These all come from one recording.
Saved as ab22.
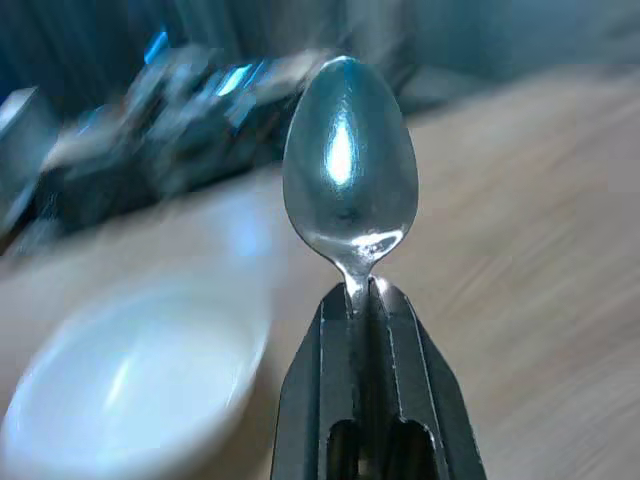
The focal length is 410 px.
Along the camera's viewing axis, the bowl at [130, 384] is 0.278 meters out.
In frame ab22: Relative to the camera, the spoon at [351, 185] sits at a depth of 0.116 meters.
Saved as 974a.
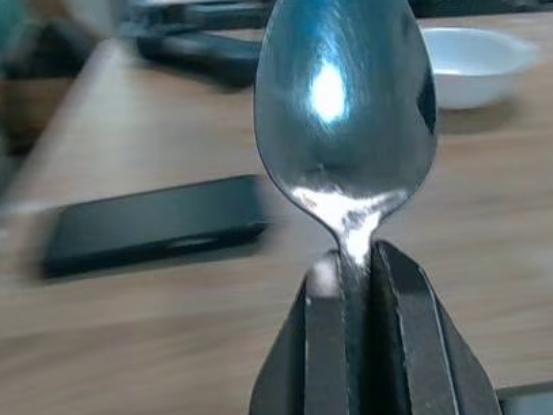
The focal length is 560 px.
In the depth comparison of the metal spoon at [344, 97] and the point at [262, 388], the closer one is the point at [262, 388].
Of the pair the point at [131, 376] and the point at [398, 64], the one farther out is the point at [131, 376].
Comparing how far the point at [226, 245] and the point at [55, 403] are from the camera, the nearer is the point at [55, 403].
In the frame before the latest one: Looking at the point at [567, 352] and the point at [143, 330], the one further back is the point at [143, 330].
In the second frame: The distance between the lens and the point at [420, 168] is 0.119 meters.
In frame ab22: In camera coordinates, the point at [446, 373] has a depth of 0.075 meters.
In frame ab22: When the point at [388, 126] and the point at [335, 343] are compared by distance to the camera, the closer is the point at [335, 343].
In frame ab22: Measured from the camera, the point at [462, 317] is 0.288 meters away.
